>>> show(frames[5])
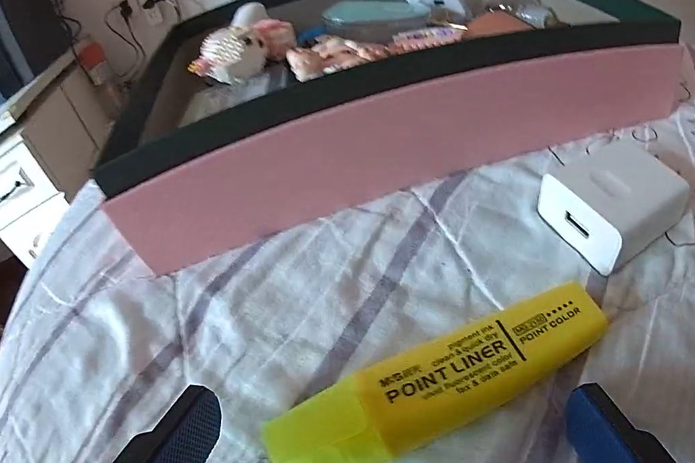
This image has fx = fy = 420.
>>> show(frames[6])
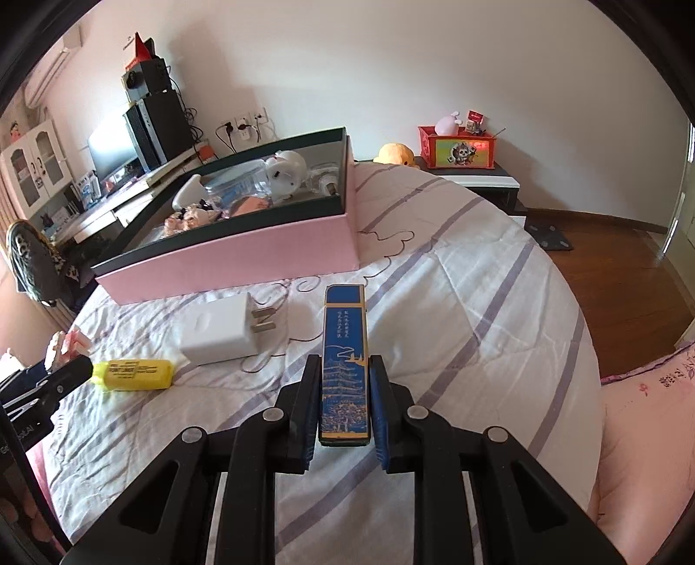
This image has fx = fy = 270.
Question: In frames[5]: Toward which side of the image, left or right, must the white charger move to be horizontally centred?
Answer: left

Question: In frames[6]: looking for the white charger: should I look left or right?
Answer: left

